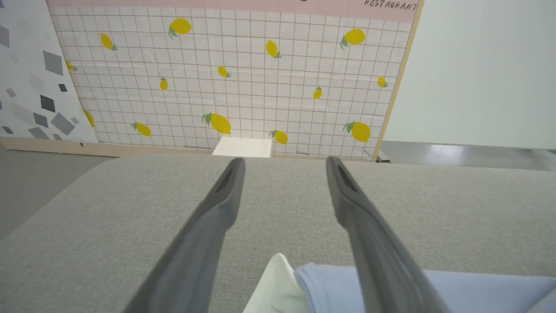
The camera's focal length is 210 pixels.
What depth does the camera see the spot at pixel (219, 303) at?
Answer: 188 millimetres.
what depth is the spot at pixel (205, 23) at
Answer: 721 millimetres.
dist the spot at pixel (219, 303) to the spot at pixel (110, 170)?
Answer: 331 millimetres.
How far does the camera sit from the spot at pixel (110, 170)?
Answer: 379 millimetres.
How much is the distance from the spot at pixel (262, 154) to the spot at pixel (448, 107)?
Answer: 951 millimetres.
